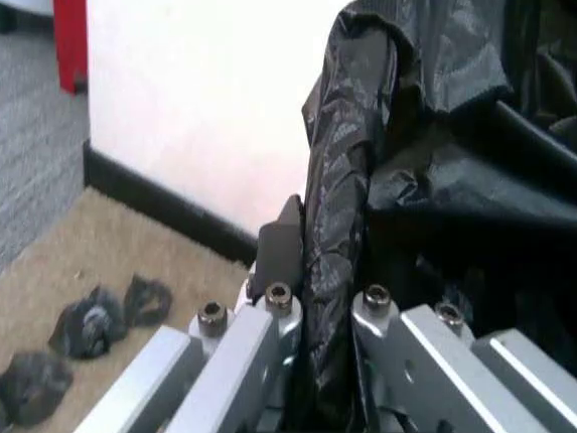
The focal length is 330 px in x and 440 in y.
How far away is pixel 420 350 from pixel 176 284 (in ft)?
1.468

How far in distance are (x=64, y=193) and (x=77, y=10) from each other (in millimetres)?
258

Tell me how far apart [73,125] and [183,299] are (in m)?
0.368

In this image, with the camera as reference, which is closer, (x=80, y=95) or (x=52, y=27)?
(x=80, y=95)

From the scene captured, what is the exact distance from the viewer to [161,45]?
1.349ft

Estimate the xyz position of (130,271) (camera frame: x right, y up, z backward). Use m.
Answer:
(-0.226, -0.059, -0.460)

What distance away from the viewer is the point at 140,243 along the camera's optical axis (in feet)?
1.619

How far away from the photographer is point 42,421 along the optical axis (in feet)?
1.066

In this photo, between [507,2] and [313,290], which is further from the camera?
[507,2]

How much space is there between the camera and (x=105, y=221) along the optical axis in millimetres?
497

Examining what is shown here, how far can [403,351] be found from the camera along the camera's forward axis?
0.080 m

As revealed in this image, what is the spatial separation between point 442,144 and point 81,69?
2.325 feet

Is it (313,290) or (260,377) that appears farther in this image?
(313,290)

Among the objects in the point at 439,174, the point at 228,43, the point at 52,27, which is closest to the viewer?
the point at 439,174

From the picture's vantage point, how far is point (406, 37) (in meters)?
0.122

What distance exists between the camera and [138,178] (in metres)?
0.507

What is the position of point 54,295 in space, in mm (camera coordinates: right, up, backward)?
(-296, -75, -402)

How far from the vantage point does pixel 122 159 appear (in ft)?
1.650

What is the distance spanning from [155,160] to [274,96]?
8.14 inches

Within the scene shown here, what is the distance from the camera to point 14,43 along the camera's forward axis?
68.8 cm

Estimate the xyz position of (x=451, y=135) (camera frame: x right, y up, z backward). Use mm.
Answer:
(69, 26, -139)

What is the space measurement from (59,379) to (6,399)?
0.148ft

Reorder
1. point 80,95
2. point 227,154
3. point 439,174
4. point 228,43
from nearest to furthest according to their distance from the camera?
1. point 439,174
2. point 228,43
3. point 227,154
4. point 80,95
